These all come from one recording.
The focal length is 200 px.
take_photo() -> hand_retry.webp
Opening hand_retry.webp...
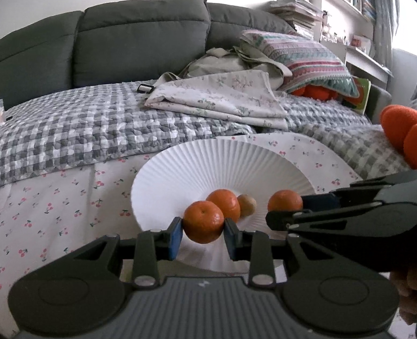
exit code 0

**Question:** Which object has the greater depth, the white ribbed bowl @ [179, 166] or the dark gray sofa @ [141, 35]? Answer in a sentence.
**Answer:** It's the dark gray sofa.

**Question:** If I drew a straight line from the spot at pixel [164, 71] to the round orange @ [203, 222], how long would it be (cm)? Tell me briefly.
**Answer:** Estimated: 73.1 cm.

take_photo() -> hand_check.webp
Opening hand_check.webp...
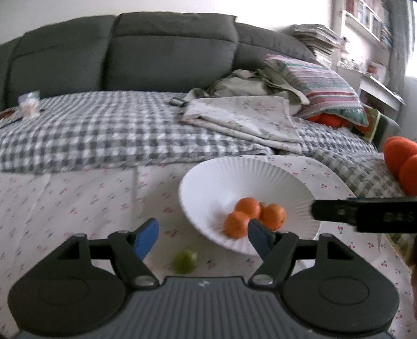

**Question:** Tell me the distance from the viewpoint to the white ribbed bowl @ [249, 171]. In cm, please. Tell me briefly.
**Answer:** Approximately 36.1 cm.

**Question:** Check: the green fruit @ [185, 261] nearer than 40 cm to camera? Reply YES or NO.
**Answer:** YES.

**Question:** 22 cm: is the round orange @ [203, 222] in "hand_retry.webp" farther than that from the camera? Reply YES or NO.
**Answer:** NO.

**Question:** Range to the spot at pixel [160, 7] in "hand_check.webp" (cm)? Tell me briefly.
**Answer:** Roughly 81.7 cm.

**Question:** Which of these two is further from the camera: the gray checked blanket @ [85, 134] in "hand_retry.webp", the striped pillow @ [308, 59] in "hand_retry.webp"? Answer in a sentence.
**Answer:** That would be the striped pillow.

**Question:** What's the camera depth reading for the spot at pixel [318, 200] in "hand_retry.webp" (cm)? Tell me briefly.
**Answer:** Close to 17.0 cm.

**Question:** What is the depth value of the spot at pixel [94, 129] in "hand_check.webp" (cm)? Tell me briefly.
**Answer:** Around 37.1 cm.

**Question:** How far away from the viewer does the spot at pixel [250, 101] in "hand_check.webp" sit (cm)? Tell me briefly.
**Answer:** 58.8 cm from the camera.

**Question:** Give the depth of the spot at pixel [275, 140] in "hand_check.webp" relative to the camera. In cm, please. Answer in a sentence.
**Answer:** I'd say 48.0 cm.

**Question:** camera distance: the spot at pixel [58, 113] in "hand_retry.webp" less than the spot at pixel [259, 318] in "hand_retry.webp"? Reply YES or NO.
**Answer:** NO.

